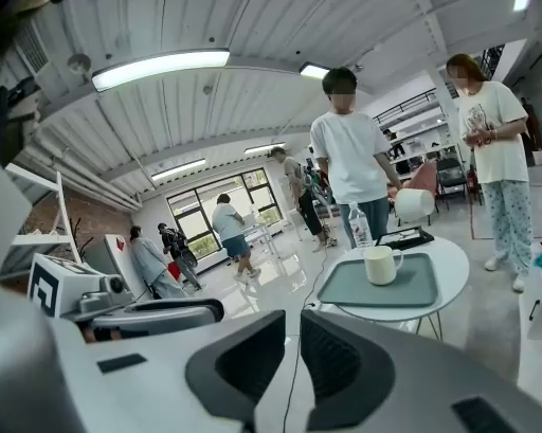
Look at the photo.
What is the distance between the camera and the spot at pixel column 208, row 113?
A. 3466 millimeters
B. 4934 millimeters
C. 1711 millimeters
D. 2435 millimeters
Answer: D
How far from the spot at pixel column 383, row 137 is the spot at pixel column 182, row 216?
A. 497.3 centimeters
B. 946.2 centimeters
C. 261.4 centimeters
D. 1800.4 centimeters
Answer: A
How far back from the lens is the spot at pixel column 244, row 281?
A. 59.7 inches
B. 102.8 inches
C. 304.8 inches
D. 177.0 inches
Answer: B
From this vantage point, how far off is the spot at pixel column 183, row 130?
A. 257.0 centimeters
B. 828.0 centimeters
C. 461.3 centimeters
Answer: A
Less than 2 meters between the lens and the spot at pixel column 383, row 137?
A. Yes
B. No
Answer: A
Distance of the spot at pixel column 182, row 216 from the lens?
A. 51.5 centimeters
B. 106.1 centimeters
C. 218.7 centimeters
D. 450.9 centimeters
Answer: D
